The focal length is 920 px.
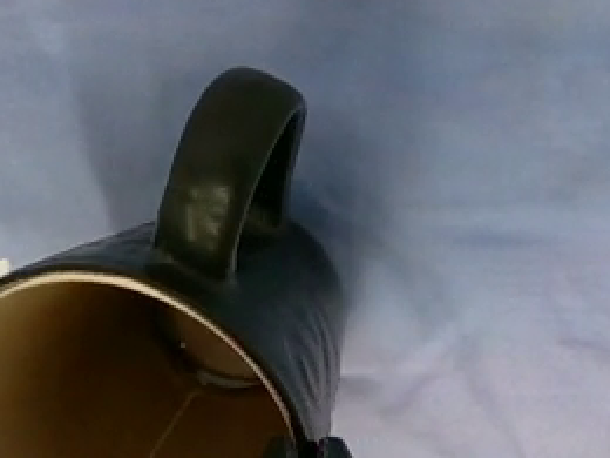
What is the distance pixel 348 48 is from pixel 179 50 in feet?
0.115

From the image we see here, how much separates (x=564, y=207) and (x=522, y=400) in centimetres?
5.0

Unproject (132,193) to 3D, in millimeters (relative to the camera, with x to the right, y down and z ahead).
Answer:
(-39, -7, 210)

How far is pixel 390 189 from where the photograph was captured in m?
0.196

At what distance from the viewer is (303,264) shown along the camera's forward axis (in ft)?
0.599

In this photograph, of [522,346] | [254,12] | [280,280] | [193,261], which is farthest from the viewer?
[522,346]

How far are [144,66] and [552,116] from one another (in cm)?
8.4

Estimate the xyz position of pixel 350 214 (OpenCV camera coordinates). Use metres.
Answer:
(0.010, -0.003, 0.201)

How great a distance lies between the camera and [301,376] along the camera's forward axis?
0.467ft

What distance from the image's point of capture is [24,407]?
0.539ft

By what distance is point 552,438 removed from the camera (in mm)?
215

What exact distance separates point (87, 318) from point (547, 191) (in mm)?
96

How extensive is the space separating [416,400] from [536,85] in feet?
0.266

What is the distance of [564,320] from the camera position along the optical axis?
20.0 cm

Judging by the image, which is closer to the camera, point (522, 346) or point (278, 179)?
point (278, 179)

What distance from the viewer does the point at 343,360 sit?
0.218 metres

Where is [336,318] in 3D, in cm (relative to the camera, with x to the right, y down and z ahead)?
(0.7, 1.9, 19.7)

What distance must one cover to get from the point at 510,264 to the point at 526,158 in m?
0.024

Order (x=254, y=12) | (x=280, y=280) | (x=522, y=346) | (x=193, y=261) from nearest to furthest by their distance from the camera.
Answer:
(x=193, y=261) → (x=280, y=280) → (x=254, y=12) → (x=522, y=346)

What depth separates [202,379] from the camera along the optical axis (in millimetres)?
208

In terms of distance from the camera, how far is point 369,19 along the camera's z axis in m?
0.181

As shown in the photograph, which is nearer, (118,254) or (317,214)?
(118,254)

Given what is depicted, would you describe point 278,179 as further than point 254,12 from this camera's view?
No
